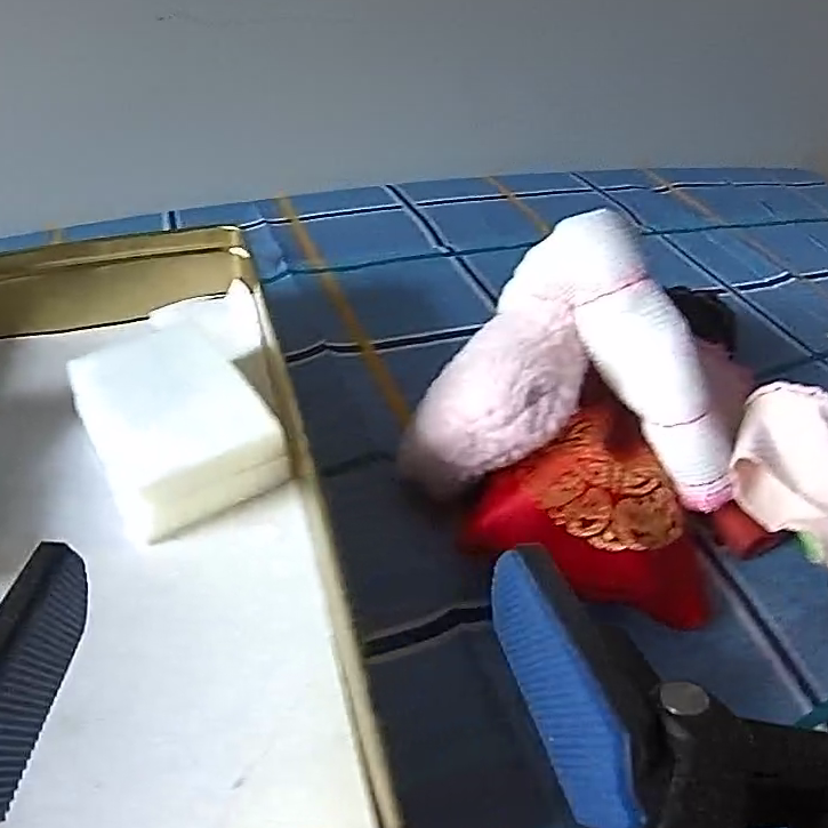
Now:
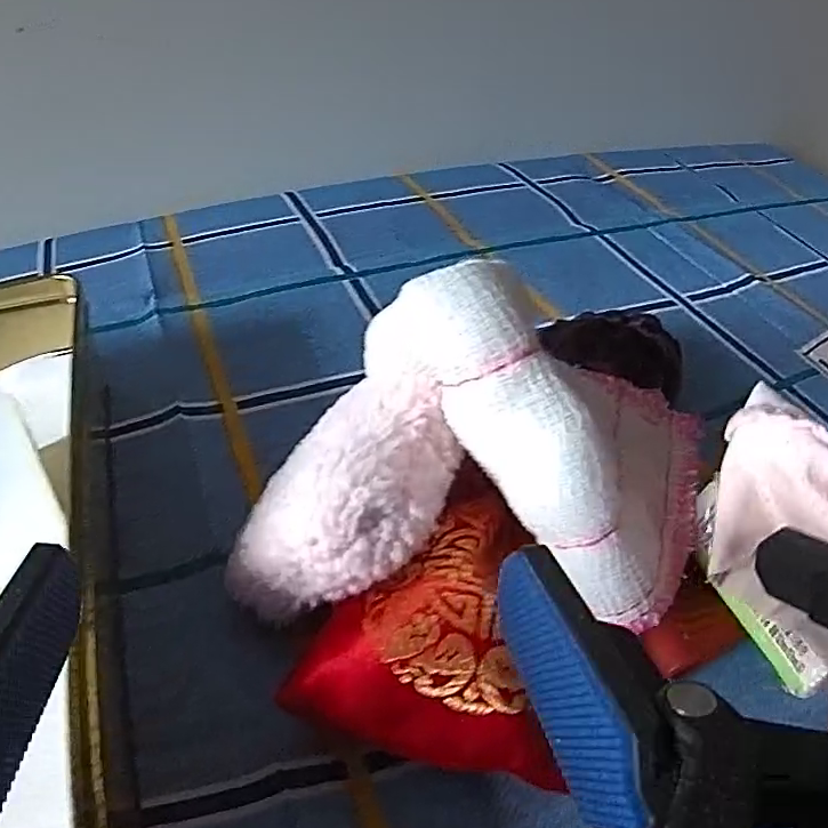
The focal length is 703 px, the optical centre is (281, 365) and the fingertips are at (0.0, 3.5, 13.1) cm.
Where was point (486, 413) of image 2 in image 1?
[616, 319]
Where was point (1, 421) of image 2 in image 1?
[188, 338]
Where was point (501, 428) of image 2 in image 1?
[627, 332]
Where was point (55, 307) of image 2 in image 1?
[215, 255]
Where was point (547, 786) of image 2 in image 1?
[672, 619]
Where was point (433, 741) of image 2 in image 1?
[584, 572]
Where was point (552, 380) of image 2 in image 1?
[664, 297]
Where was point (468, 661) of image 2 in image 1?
[606, 509]
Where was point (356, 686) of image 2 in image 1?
[522, 527]
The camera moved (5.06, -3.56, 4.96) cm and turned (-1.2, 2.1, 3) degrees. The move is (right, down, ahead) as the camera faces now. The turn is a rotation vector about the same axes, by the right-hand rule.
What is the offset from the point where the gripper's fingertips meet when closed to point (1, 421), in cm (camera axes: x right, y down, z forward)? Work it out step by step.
In image 1: (188, 338)
Lens distortion: too large to triangulate
Depth ≈ 22.9 cm
Right of the camera ≈ -9.7 cm
Down from the camera ≈ 1.9 cm
From the fingertips = (right, down, depth) - fingertips = (-9.7, 1.9, 22.9) - (0.0, 3.5, 13.1) = (-9.7, -1.6, 9.8) cm
Between the fingers? no
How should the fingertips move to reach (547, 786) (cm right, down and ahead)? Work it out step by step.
In image 1: (672, 619)
Lens distortion: too large to triangulate
Depth ≈ 14.1 cm
Right of the camera ≈ 6.5 cm
Down from the camera ≈ 10.3 cm
From the fingertips = (right, down, depth) - fingertips = (6.5, 10.3, 14.1) - (0.0, 3.5, 13.1) = (6.5, 6.8, 1.0) cm
Between the fingers? no
